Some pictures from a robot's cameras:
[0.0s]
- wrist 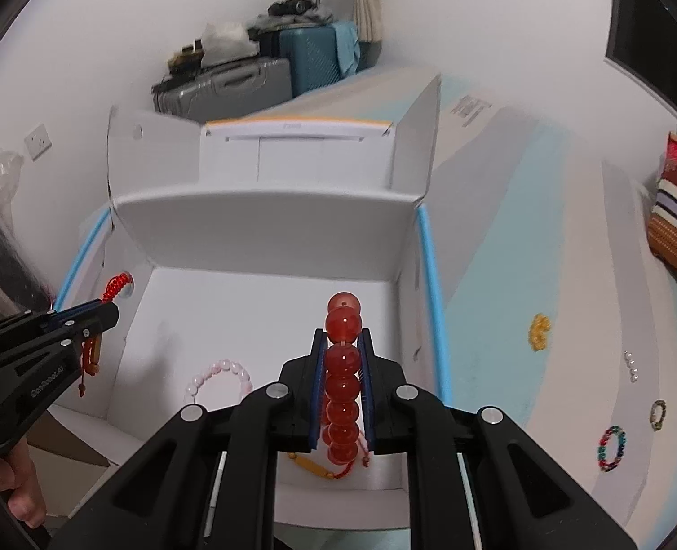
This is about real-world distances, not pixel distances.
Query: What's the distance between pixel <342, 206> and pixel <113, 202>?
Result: 261 millimetres
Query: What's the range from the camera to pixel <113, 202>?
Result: 229 millimetres
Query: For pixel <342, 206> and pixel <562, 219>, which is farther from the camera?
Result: Pixel <562, 219>
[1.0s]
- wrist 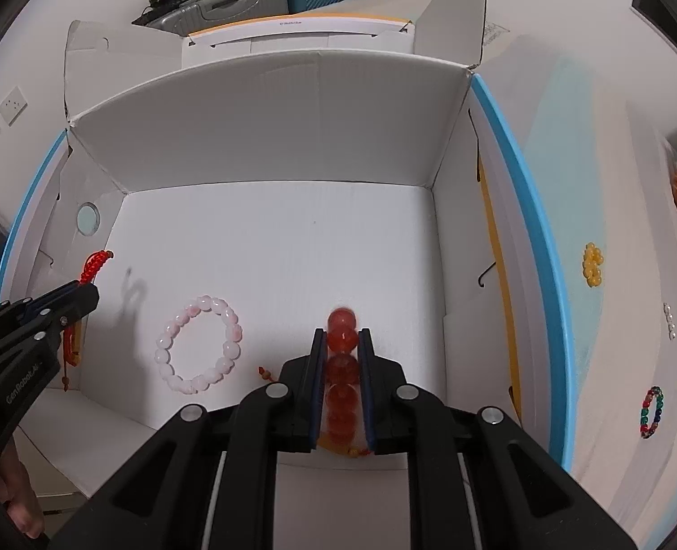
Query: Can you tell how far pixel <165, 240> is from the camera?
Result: 212 millimetres
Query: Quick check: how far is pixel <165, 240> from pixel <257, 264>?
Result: 98 millimetres
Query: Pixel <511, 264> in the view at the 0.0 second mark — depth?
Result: 339 millimetres
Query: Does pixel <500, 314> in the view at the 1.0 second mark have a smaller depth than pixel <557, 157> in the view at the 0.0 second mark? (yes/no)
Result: Yes
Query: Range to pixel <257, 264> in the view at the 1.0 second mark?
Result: 201 millimetres
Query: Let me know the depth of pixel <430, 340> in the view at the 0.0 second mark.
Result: 160 millimetres
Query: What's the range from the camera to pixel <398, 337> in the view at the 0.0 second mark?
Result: 273 millimetres
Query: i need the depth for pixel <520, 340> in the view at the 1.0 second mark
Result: 87 millimetres
